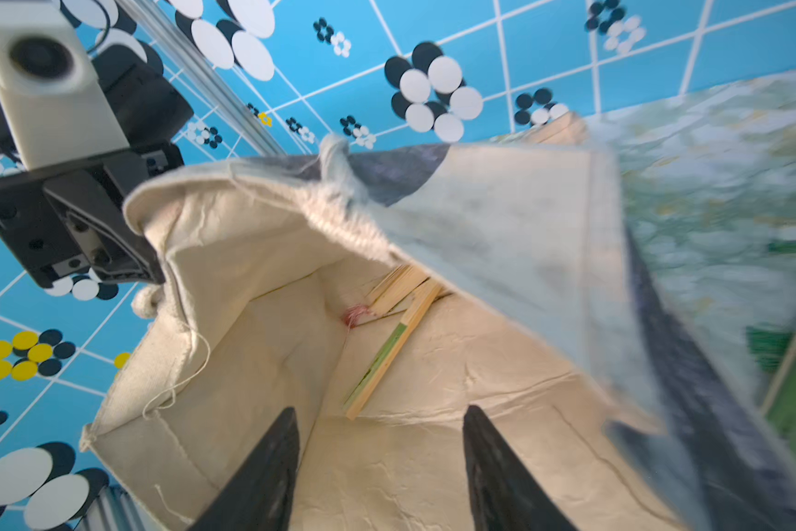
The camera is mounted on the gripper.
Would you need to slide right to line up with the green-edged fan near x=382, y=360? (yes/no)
yes
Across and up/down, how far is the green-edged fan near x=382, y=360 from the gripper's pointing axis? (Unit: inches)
right by 0.6 in; down by 7.5 in
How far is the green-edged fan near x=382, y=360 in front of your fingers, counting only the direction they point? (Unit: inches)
8.5 in
